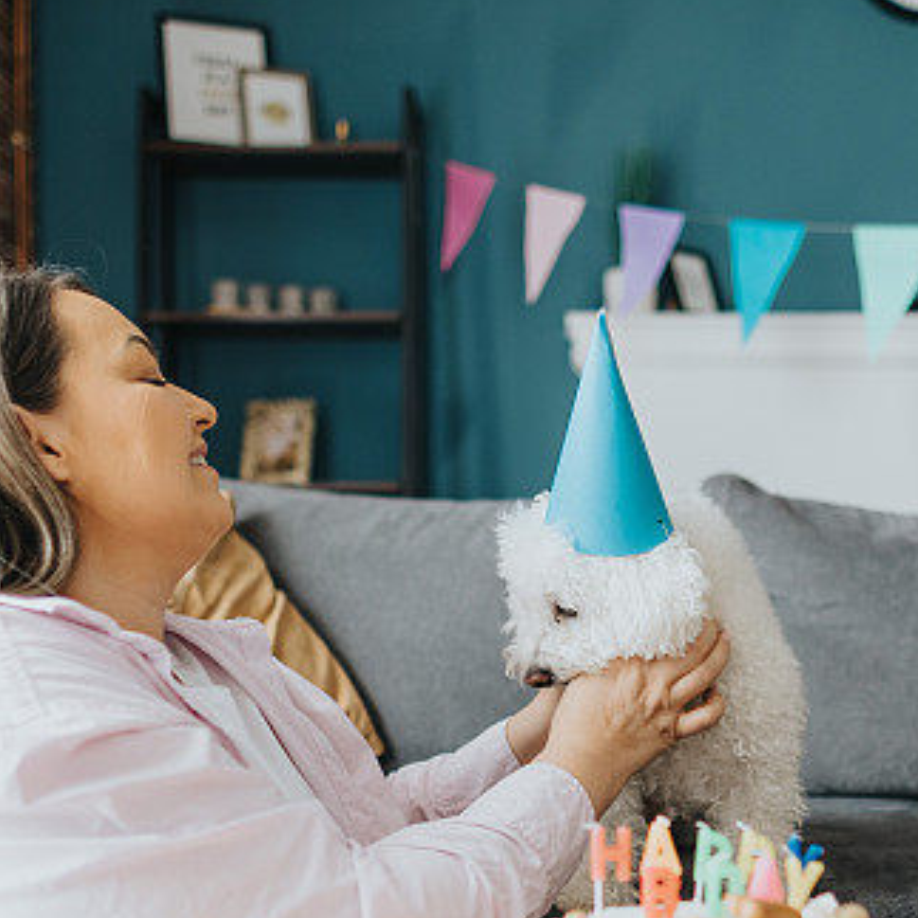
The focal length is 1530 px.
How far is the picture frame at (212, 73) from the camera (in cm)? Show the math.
Edge pixels: (212, 20), (212, 145)
Actual size ≈ 32.3 cm
Apparent size = 145 − 20 = 125 px
Distance from the camera = focal length × actual size / apparent size = 1530 × 32.3 / 125 = 395.4 cm
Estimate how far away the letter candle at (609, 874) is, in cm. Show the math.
Edge pixels: (600, 824), (599, 914)
Actual size ≈ 4.8 cm
Apparent size = √((600 − 599)² + (914 − 824)²) = 90 px
Distance from the camera = focal length × actual size / apparent size = 1530 × 4.8 / 90 = 81.6 cm
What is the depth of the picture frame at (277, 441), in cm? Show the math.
Edge pixels: (278, 398), (278, 485)
Actual size ≈ 23.4 cm
Apparent size = 485 − 398 = 87 px
Distance from the camera = focal length × actual size / apparent size = 1530 × 23.4 / 87 = 411.5 cm
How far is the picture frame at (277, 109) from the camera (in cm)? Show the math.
Edge pixels: (277, 69), (277, 149)
Actual size ≈ 20.6 cm
Apparent size = 149 − 69 = 80 px
Distance from the camera = focal length × actual size / apparent size = 1530 × 20.6 / 80 = 394.0 cm
